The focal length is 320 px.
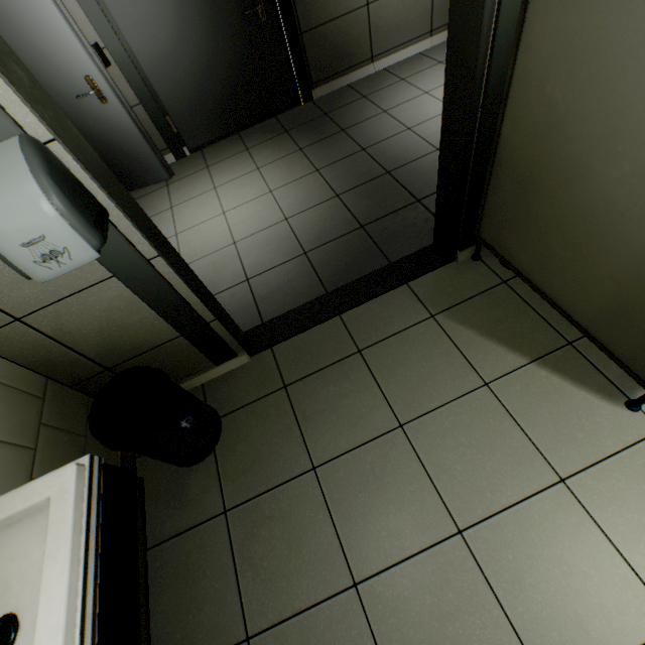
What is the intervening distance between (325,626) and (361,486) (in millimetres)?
542

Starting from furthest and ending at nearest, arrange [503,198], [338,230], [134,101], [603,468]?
[134,101], [338,230], [503,198], [603,468]

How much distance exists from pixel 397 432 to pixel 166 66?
4.12 metres

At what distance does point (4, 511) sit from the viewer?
84 centimetres

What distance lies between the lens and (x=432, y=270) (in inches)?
85.5

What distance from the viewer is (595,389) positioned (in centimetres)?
157

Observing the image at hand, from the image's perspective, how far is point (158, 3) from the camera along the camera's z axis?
9.80 ft

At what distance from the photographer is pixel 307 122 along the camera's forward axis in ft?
12.3

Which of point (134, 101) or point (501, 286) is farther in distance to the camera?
point (134, 101)

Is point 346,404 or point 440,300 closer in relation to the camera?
point 346,404

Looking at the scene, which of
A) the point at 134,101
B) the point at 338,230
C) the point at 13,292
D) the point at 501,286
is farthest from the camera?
the point at 134,101

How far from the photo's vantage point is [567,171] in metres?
1.26

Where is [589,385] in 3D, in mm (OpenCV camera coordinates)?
(1309, 309, 1584)

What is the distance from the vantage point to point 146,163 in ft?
11.5

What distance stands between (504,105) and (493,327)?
1.09m

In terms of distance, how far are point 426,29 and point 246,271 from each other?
12.9ft

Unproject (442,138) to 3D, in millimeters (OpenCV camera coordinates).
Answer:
(619, -946, 1658)

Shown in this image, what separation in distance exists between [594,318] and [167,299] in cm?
196

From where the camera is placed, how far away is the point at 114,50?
3.10m

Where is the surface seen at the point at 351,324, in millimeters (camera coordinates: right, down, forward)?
(187, 10, 2096)

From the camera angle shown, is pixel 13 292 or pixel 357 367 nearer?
pixel 13 292

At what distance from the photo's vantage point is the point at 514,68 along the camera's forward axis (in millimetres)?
1282

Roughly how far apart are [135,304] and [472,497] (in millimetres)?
1765
